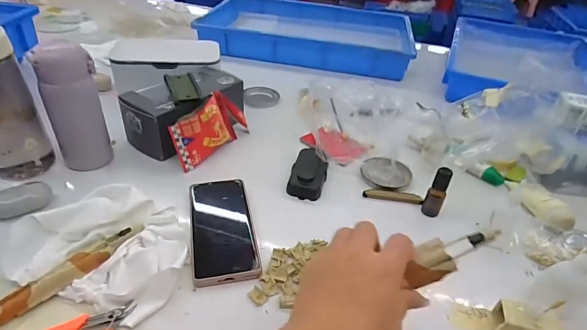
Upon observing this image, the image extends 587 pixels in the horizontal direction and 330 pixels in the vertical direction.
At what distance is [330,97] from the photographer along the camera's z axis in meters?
0.799

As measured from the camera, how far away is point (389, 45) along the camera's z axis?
1.181 metres

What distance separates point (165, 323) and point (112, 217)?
13.8cm

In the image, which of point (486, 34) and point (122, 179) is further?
point (486, 34)

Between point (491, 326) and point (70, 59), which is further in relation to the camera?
point (70, 59)

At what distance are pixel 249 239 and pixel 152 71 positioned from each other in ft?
1.312

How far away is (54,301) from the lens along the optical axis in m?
0.368

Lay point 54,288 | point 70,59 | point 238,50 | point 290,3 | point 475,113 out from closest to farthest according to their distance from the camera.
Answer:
point 54,288
point 70,59
point 475,113
point 238,50
point 290,3

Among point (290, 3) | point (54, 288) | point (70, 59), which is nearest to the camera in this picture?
point (54, 288)

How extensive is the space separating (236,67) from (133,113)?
416 mm

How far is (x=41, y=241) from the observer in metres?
0.411

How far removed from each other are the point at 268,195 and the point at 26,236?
28.6 cm

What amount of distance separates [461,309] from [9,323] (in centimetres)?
45.8

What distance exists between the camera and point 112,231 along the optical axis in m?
0.424

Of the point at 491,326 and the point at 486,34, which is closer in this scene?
the point at 491,326

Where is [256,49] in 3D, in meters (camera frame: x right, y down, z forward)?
(-0.092, -0.288, 0.926)

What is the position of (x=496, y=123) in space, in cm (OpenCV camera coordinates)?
(28.9, -6.0, 52.6)

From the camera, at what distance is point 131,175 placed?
564 millimetres

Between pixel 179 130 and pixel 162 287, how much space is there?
0.781 ft

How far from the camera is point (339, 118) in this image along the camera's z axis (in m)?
0.737

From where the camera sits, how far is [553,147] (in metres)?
0.557

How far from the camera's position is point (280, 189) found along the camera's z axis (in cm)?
53.4

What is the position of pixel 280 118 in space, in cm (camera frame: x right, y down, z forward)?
(-2.5, -8.8, 69.9)
